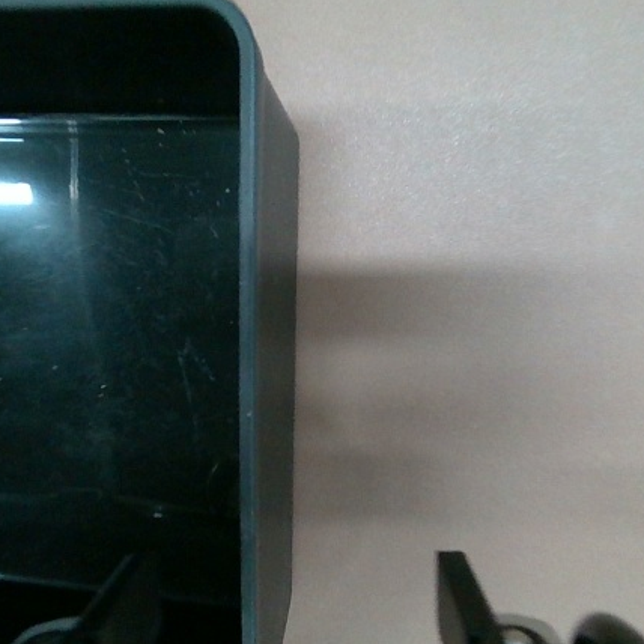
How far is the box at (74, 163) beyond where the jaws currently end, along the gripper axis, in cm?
roughly 10.1 cm
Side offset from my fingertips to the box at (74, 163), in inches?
3.9 in left
